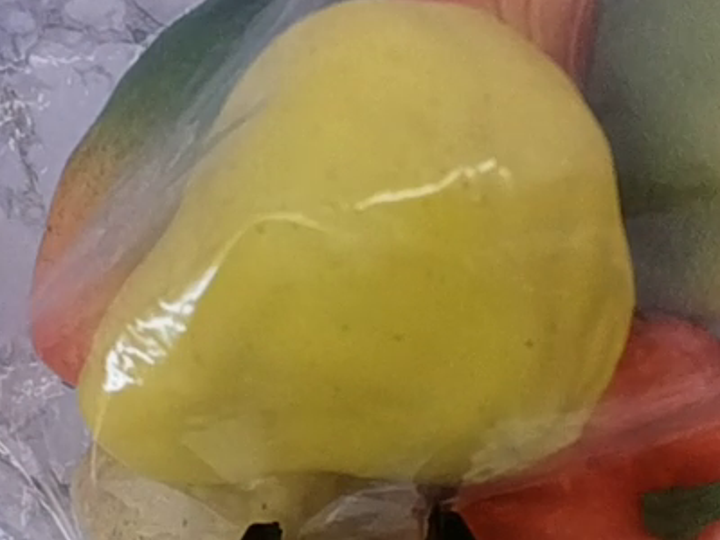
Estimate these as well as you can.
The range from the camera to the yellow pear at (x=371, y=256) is 0.07 meters.
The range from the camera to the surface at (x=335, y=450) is 0.08 meters.
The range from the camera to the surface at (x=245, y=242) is 0.07 meters.
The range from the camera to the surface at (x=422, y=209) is 0.07 meters.
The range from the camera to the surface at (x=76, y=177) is 0.12 meters.
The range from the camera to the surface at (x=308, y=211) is 0.07 meters.
